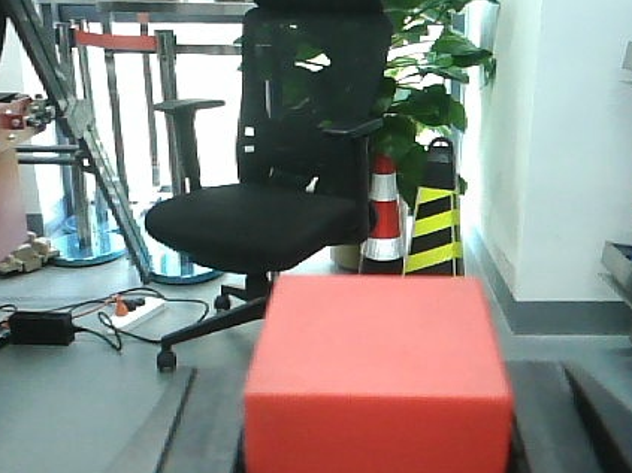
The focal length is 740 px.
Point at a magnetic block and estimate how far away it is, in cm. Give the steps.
Position in the image: (378, 400)
Edges: (245, 434), (508, 434)
Size in pixels = 508 - 245 = 263 px
Real size ≈ 3.1 cm
Depth = focal length * real size / size in pixels = 740 * 3.1 / 263 = 8.7 cm
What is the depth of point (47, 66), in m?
1.833
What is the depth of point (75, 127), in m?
1.995
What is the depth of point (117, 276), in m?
2.714
